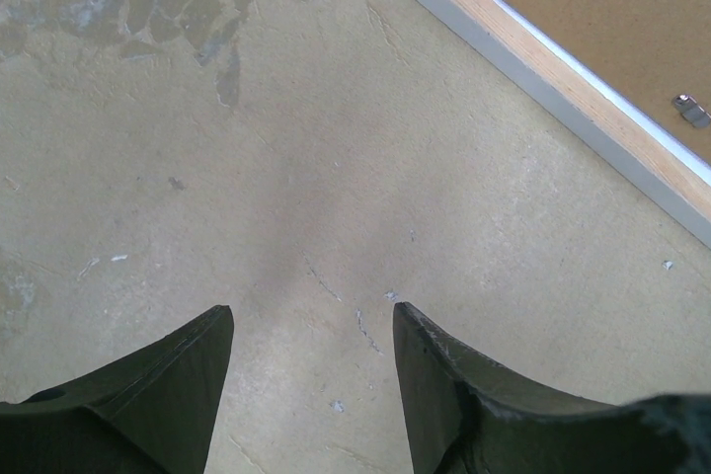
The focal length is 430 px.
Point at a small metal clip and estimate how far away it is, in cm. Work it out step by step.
Location: (693, 113)
Edges: (677, 96), (707, 126)
Apparent span = √((707 - 677)² + (126 - 96)²) = 42 px
Actual span ≈ 2.4 cm
Distance from the camera = focal length · actual span / apparent span = 430 · 2.4 / 42 = 24.6 cm
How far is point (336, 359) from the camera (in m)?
0.244
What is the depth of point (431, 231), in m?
0.243
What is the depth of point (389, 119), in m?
0.241
